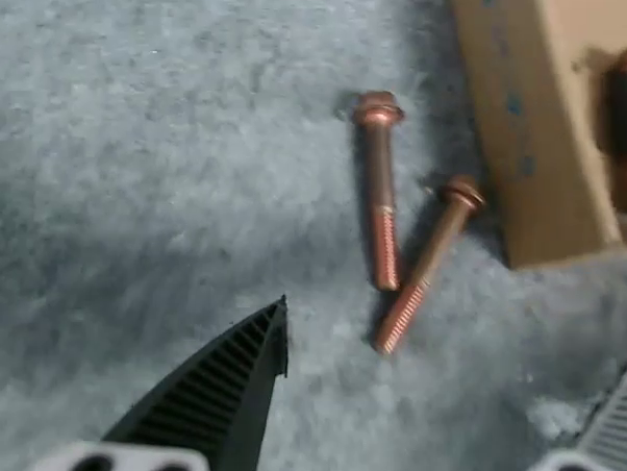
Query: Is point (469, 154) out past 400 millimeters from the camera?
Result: No
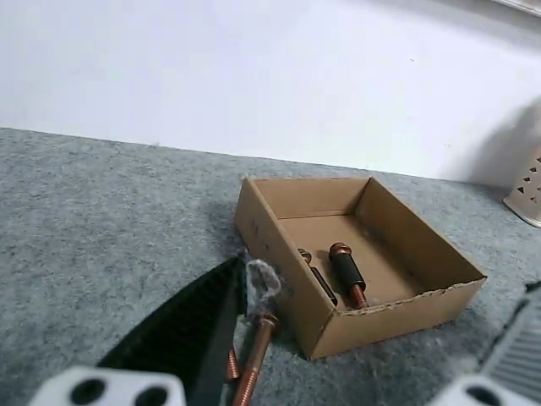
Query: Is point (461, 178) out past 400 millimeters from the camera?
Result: Yes
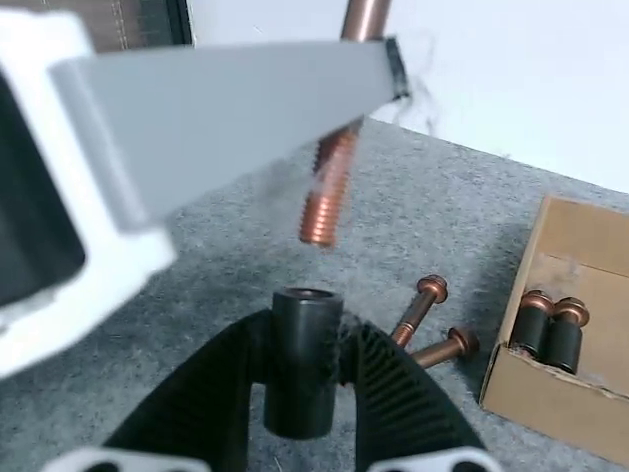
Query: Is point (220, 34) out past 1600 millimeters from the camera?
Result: No
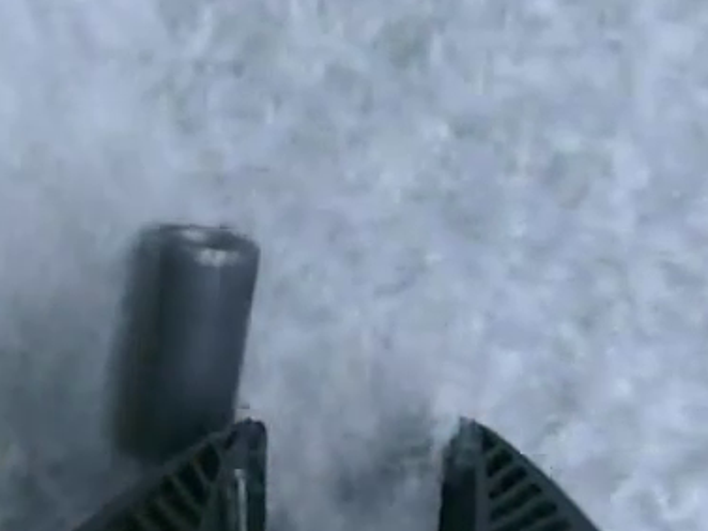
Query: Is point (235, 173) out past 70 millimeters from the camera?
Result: Yes
